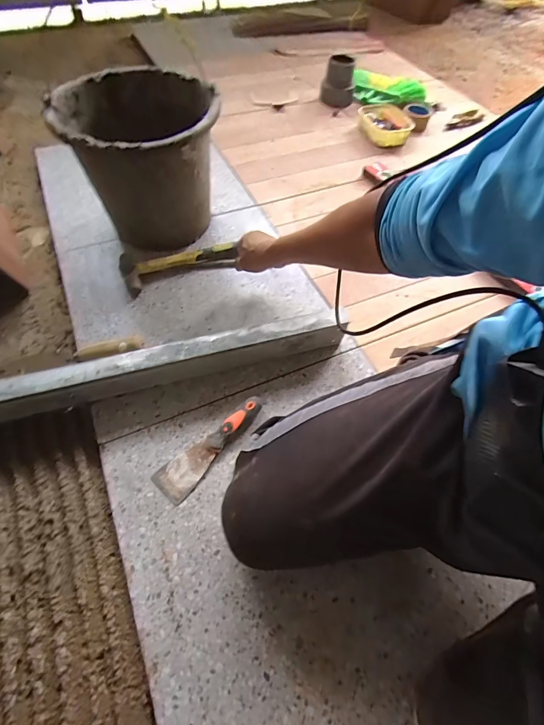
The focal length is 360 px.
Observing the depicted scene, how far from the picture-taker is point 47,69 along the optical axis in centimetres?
164.8

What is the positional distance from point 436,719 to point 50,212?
1.19 m

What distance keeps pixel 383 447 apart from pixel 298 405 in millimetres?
285

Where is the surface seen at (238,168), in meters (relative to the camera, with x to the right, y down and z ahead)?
(-0.095, -0.556, 1.037)

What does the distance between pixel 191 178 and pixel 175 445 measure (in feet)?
1.72

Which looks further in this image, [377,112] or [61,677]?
[377,112]

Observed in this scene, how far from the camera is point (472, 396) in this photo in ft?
1.13

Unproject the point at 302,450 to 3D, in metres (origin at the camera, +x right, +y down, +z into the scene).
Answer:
(0.035, 0.101, 0.415)

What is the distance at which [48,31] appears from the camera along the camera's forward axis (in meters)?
1.56

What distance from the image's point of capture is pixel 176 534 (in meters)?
0.52

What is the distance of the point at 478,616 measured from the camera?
477 mm

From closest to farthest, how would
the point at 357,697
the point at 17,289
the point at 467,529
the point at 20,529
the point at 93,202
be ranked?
the point at 467,529
the point at 357,697
the point at 20,529
the point at 17,289
the point at 93,202

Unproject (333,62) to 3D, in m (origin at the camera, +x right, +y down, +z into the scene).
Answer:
(0.203, -0.999, 1.201)

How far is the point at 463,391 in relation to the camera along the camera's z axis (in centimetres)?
34.6

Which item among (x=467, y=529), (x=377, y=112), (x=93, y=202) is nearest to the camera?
(x=467, y=529)

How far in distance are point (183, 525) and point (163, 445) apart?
13.2cm

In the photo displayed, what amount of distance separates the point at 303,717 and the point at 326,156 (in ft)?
4.17

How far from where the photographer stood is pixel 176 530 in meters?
0.53

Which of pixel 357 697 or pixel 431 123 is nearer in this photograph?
pixel 357 697

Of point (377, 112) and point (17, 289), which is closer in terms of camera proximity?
point (17, 289)

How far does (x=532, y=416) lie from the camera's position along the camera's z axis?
0.923 ft

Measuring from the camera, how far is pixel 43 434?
600mm

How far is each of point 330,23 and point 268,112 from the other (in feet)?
3.01
